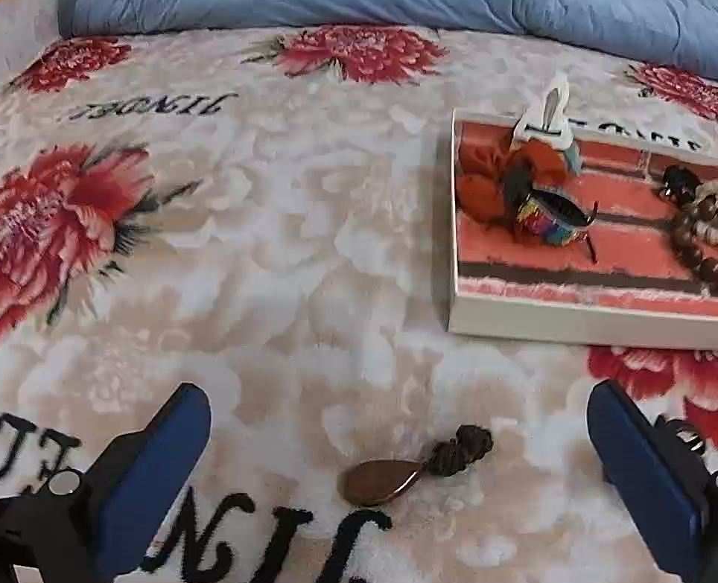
From the camera's viewpoint, is the spot at x=118, y=370 closer in than the fuzzy blanket at pixel x=263, y=244?
a: No b: Yes
Answer:
b: Yes
For this image, determine the depth of the spot at x=296, y=377.
a: 577 millimeters b: 250 millimeters c: 380 millimeters
Answer:
b: 250 millimeters
What's the distance between the spot at x=392, y=575 and the fuzzy blanket at pixel x=263, y=244?
a: 231 millimeters b: 153 millimeters
Answer:
a: 231 millimeters
Verify: the spot at x=620, y=351 has smaller depth from the camera than the spot at x=49, y=162.
a: No b: Yes
Answer:
b: Yes
Of the spot at x=132, y=483 and the spot at x=392, y=575, which one is farther from the camera?
a: the spot at x=132, y=483 b: the spot at x=392, y=575
Answer:
b: the spot at x=392, y=575
